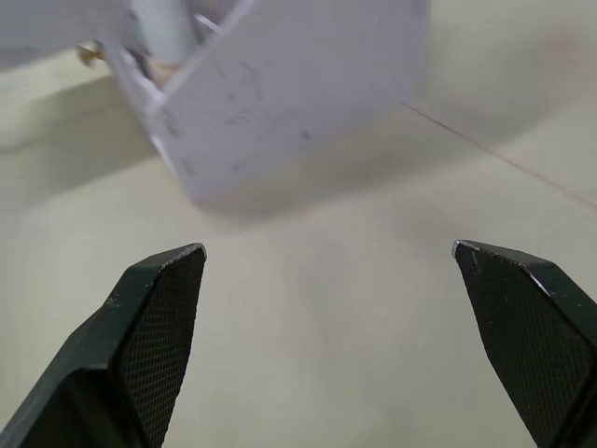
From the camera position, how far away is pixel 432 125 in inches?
10.27

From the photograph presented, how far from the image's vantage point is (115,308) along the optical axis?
63mm

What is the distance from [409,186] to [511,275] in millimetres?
153

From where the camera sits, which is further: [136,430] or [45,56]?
[45,56]

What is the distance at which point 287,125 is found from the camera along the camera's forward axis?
0.233 meters

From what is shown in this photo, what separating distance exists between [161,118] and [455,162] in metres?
0.177

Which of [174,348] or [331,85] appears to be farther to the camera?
[331,85]

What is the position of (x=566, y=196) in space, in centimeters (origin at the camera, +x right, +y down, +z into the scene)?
(15.2, -1.3, 20.4)

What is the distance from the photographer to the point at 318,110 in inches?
9.39

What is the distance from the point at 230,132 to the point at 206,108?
22mm

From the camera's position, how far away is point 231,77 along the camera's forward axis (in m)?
0.193

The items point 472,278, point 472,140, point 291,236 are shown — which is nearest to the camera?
point 472,278

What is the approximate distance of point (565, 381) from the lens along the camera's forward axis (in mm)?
61

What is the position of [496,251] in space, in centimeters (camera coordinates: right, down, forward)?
(4.6, 0.7, 8.4)

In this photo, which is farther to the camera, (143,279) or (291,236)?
(291,236)

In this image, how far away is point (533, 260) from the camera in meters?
0.075

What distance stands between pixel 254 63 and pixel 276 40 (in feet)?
0.054

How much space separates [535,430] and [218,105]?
187 millimetres

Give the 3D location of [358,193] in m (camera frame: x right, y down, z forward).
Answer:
(0.037, -0.016, 0.224)

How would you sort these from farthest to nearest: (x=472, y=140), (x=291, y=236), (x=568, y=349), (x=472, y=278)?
(x=472, y=140) > (x=291, y=236) > (x=472, y=278) > (x=568, y=349)

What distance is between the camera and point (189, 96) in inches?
7.39

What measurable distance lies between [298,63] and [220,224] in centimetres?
10.3

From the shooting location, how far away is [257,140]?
0.228 m
